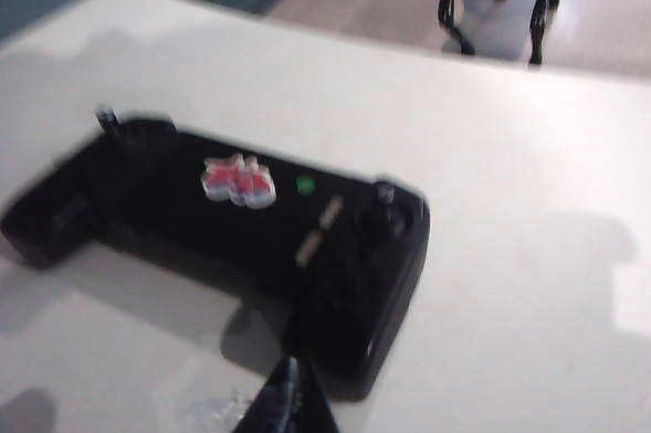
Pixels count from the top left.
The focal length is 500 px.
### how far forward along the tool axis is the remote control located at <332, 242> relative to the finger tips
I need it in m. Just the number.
0.133

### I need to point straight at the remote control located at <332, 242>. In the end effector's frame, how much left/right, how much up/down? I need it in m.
right 0.001, then down 0.080

